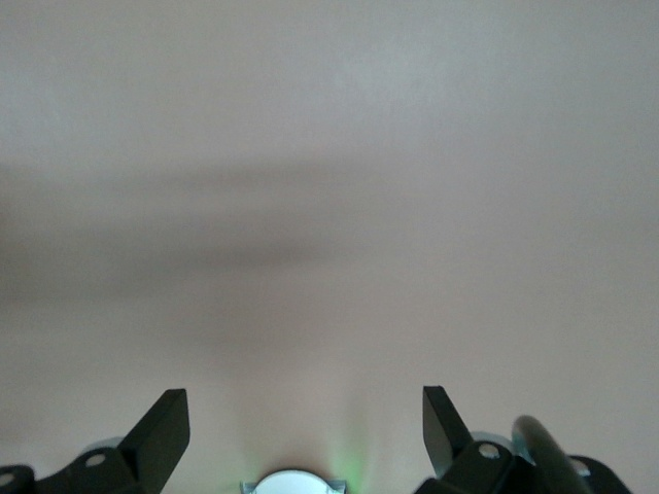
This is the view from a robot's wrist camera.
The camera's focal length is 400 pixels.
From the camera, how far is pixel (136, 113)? 0.512 meters
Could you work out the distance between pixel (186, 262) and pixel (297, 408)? 0.298 meters
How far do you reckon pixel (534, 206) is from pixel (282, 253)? 0.356 meters
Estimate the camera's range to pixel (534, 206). 0.544 meters
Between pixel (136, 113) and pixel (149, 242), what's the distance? 0.175 meters
